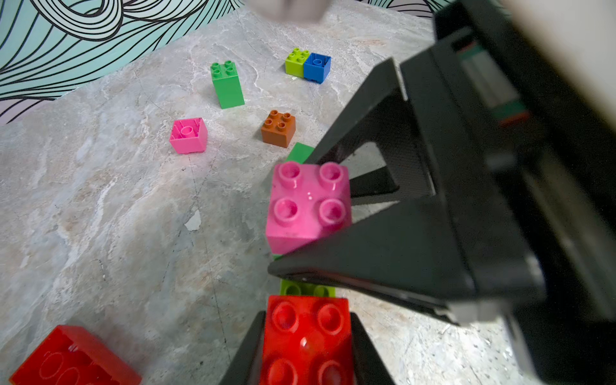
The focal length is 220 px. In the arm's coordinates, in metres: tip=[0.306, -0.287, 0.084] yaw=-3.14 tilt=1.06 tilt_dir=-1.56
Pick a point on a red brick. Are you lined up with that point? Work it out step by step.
Red brick: pixel (306, 343)
Where the gripper would land if lowered vertically: (304, 318)
Offset right in the picture ≈ 0.001 m
Offset up in the picture ≈ -0.009 m
Picture right, in the arm's axes = (cos(yaw), sin(yaw)) = (cos(-3.14), sin(-3.14)) = (-1.000, -0.002)
Picture up, in the arm's axes = (-sin(yaw), cos(yaw)) = (0.002, -1.000)
Move = offset right × picture right + offset up × picture up = 0.001 × (-1.000, -0.002) + (-0.009) × (0.002, -1.000) = (-0.001, 0.009) m
Goal = tip + move = (0.306, -0.287) + (-0.001, 0.009) = (0.305, -0.278) m
Length of the move = √((-0.001)² + 0.009²) = 0.009 m
Lined up (within 0.02 m)? 0.009 < 0.02, so yes
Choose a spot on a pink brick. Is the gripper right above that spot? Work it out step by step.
Pink brick: pixel (308, 206)
Where the gripper would land if lowered vertically: (304, 318)
Offset right in the picture ≈ 0.002 m
Offset up in the picture ≈ 0.031 m
Picture right, in the arm's axes = (cos(yaw), sin(yaw)) = (cos(-3.14), sin(-3.14)) = (-1.000, -0.002)
Picture up, in the arm's axes = (-sin(yaw), cos(yaw)) = (0.002, -1.000)
Move = offset right × picture right + offset up × picture up = 0.002 × (-1.000, -0.002) + 0.031 × (0.002, -1.000) = (-0.002, -0.031) m
Goal = tip + move = (0.306, -0.287) + (-0.002, -0.031) = (0.304, -0.318) m
Length of the move = √((-0.002)² + (-0.031)²) = 0.031 m
Lined up (within 0.02 m)? 0.031 ≥ 0.02, so no
